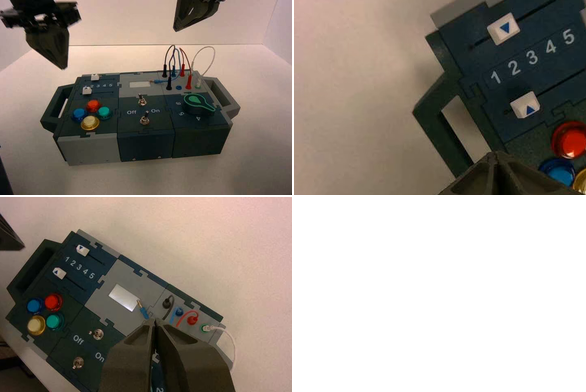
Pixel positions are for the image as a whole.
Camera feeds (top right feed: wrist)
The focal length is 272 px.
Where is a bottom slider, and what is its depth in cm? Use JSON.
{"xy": [525, 105], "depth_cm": 19.3}
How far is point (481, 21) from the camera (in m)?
0.184
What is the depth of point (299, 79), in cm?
26.7
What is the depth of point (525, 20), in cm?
18.7
